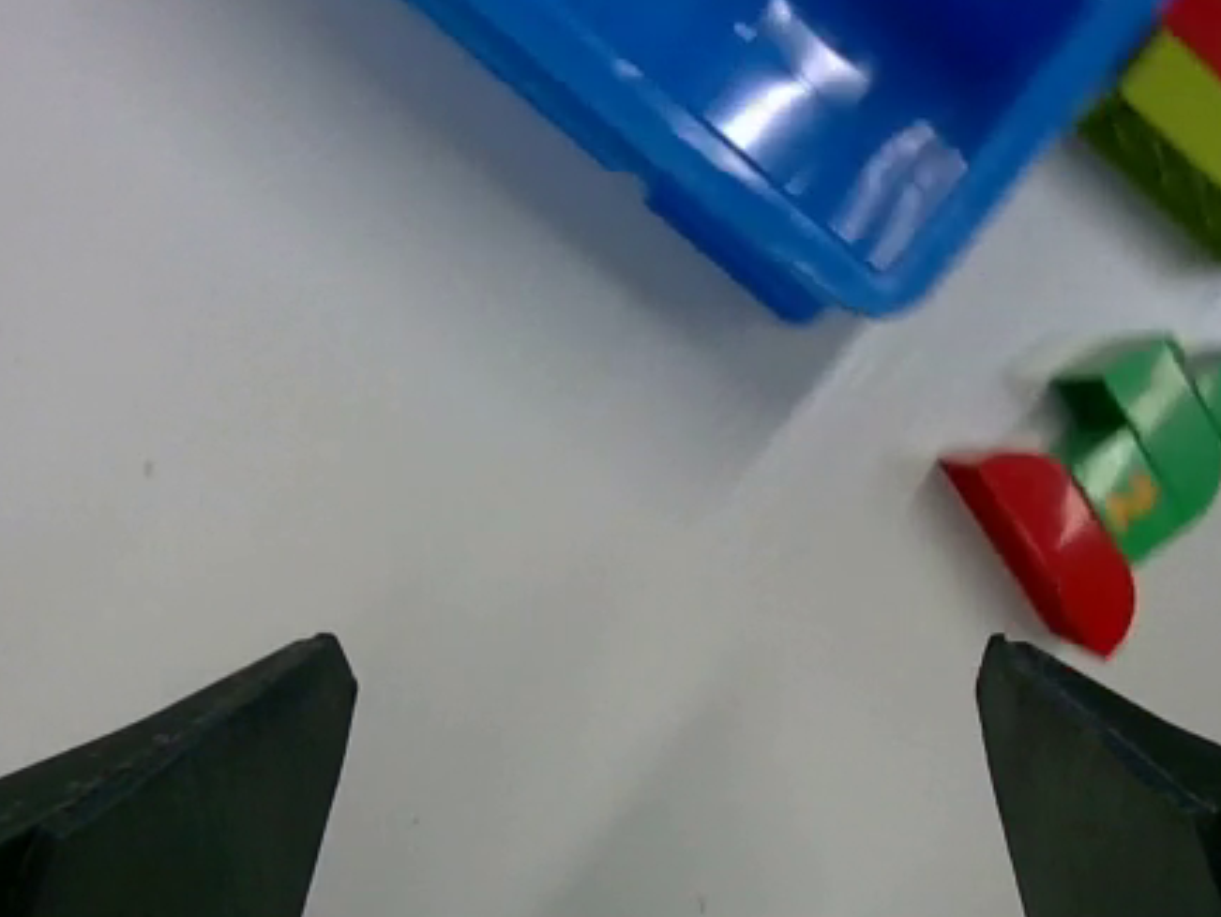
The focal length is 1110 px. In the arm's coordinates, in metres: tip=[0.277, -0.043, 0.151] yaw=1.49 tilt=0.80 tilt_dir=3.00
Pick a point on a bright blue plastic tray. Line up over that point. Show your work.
Bright blue plastic tray: pixel (828, 52)
Spot straight below the gripper: (647, 564)
Gap right in the image ≈ 0.049 m
Gap up in the image ≈ 0.134 m
Image right, in the arm's axes = (cos(yaw), sin(yaw)) = (cos(1.49), sin(1.49)) = (0.081, 0.997)
Image up, in the arm's axes = (-sin(yaw), cos(yaw)) = (-0.997, 0.081)
Move = gap right × image right + gap up × image up = 0.049 × (0.081, 0.997) + 0.134 × (-0.997, 0.081) = (-0.130, 0.060) m
New position = tip + move = (0.277, -0.043) + (-0.130, 0.060) = (0.147, 0.017) m
Distance to move = √((-0.130)² + 0.060²) = 0.143 m
Lined up before the move (within 0.02 m)? 0.143 ≥ 0.02, so no
